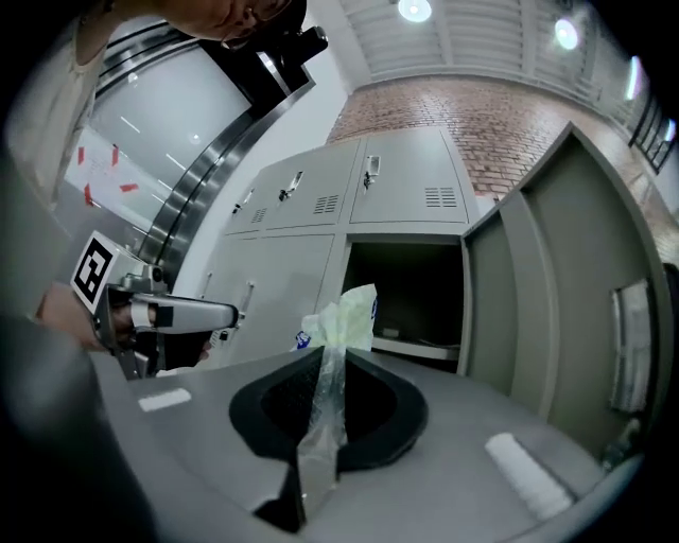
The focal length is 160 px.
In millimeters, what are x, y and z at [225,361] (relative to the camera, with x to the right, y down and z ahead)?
(-315, 254, 351)

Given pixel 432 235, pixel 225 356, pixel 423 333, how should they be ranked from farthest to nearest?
pixel 423 333 → pixel 225 356 → pixel 432 235

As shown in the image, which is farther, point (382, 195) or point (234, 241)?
point (234, 241)

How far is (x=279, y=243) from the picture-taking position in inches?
17.31

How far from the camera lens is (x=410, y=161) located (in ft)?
1.260

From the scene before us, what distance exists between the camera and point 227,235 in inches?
23.25

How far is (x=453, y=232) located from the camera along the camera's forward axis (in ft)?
0.901

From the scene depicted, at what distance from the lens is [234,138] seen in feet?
2.484

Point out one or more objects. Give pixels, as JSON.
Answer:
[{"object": "pale green thin plastic bag", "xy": [346, 316]}]

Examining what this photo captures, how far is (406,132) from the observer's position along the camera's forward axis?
17.55 inches

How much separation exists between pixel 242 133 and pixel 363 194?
103.2cm

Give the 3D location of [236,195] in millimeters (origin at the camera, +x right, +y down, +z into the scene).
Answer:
(-521, -370, 682)

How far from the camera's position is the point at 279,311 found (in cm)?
35.0

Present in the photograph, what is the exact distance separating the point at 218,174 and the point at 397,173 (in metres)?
0.765

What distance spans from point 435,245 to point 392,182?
7.89 inches

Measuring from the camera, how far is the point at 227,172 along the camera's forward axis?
2.009 feet

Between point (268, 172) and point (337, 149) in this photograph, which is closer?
point (337, 149)

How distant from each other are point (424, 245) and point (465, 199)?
0.477ft
